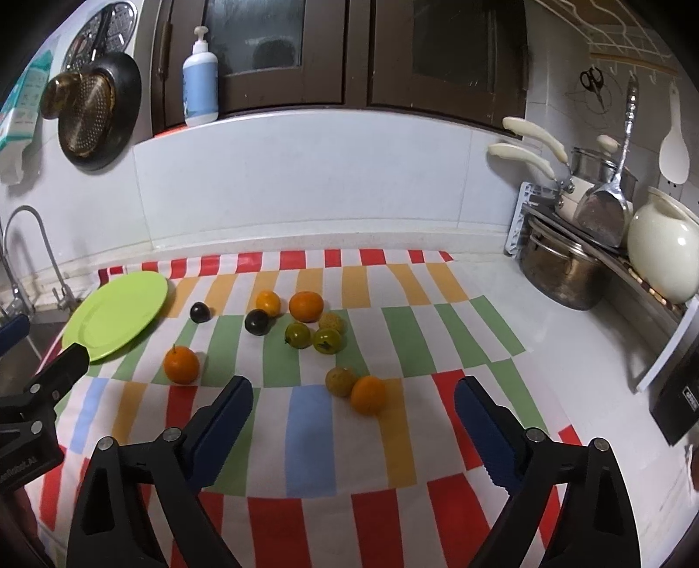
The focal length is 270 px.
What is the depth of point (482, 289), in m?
0.391
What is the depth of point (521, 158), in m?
0.352
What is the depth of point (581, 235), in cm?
31.0
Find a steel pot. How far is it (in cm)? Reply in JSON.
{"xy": [554, 263], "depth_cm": 36.0}
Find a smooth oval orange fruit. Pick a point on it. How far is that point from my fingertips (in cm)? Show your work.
Where the fingertips would meet: pixel (356, 374), depth ≈ 12.9 cm
Smooth oval orange fruit: pixel (304, 304), depth ≈ 30.8 cm
Ahead = object depth − fingertip depth = 30.8 − 12.9 = 17.9 cm
Right of the fingertips ≈ -5.8 cm
Down from the fingertips ≈ -3.2 cm
Straight-line distance = √(ahead² + right² + down²) = √(17.9² + (-5.8)² + (-3.2)²) = 19.1 cm
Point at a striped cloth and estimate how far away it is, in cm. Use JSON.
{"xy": [316, 484], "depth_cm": 17.0}
